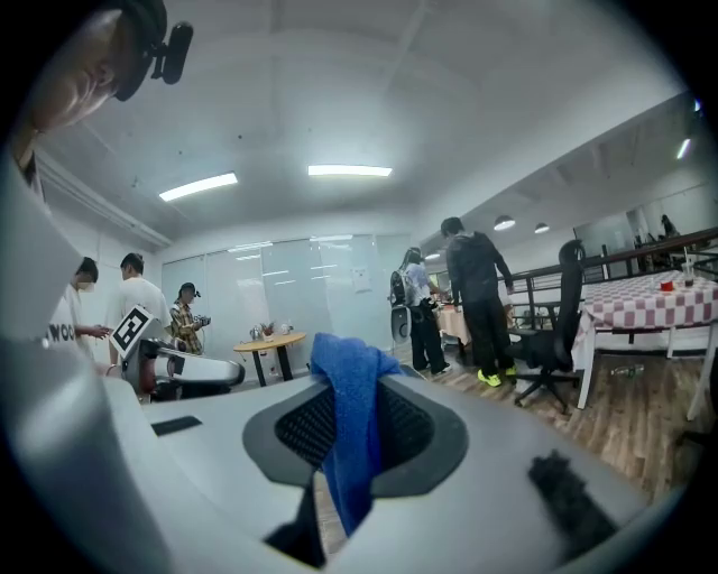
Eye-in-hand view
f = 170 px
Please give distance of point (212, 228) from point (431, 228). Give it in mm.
4464 mm
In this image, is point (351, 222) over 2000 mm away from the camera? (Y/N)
Y
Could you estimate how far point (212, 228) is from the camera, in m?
2.557 m
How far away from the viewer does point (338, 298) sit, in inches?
121.3 in
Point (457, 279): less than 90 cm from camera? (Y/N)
N
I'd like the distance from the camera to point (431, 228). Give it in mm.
3348 mm
